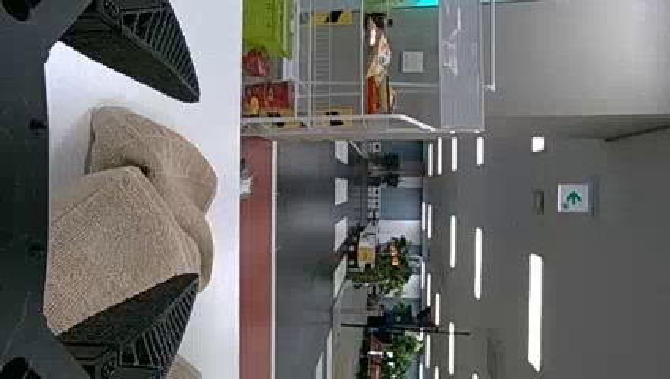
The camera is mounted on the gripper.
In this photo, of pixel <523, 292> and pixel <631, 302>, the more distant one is pixel <523, 292>.
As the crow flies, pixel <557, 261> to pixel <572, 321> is 58 cm.
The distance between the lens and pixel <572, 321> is 308 cm.
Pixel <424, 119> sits 207 cm from the camera.
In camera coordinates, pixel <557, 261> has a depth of 340 cm.
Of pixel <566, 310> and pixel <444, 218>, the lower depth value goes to pixel <566, 310>.
